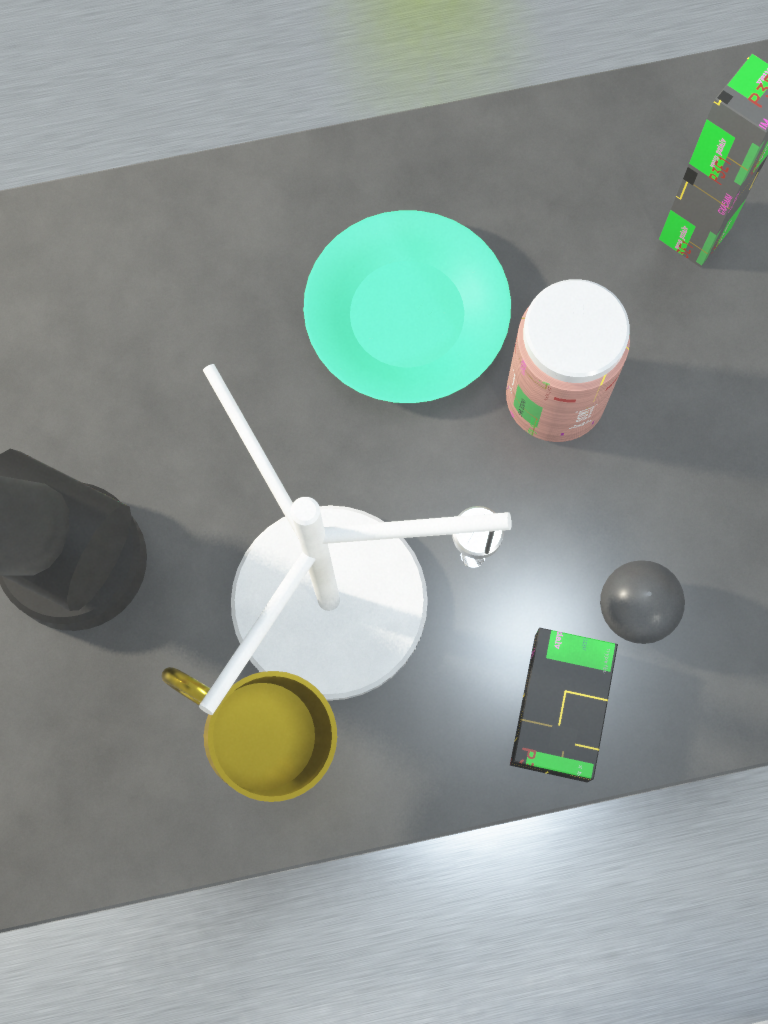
| straight-line distance the jar at pixel (567, 359) to the box at pixel (564, 705) (m) | 0.23 |
| distance from camera to the box at pixel (564, 705) (m) | 0.93 |
| farther from viewpoint the spot at (516, 302) vs the jar at pixel (567, 359) | spot at (516, 302) |
| camera range to the ball at pixel (642, 602) (m) | 0.93 |
| distance from camera to the spot at (9, 911) (m) | 0.94 |
| the spot at (244, 986) depth from viewpoint (m) | 1.62 |
